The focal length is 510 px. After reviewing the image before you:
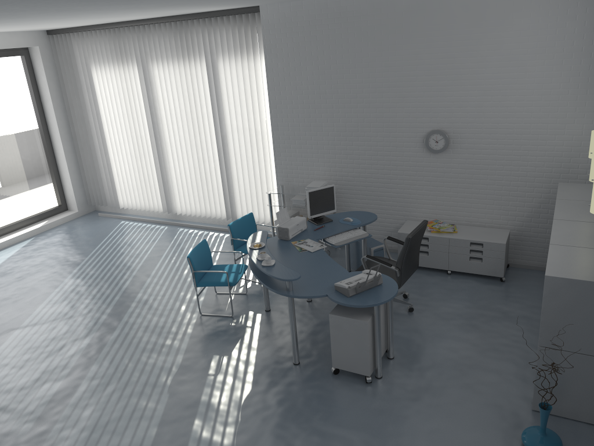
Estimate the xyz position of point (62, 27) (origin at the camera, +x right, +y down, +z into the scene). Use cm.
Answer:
(-357, -299, 785)

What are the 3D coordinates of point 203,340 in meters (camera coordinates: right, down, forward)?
(-0.95, 1.19, 5.22)

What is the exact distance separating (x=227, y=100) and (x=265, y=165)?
3.59 feet

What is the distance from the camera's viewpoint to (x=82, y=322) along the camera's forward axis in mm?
5766

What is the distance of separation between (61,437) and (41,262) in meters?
4.09

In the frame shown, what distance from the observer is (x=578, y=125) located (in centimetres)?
538

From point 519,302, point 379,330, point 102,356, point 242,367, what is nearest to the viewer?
point 379,330

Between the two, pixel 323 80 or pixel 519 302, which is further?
pixel 323 80

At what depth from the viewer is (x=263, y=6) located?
654 centimetres

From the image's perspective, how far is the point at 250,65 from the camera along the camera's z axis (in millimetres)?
7014

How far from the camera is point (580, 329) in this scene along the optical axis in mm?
3550

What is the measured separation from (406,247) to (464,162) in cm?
174

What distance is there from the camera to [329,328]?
523cm

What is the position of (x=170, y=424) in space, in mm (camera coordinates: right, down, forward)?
(-1007, 1605, 4107)

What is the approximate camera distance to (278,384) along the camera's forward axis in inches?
176

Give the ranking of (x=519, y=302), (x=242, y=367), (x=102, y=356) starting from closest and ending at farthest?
(x=242, y=367) < (x=102, y=356) < (x=519, y=302)

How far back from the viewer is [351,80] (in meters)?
6.34

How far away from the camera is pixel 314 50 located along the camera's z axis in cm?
644

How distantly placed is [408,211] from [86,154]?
5.83 meters

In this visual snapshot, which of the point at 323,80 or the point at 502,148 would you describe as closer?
the point at 502,148

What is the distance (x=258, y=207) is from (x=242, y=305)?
7.32ft

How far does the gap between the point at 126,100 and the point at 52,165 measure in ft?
6.72

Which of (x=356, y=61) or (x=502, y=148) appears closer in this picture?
(x=502, y=148)
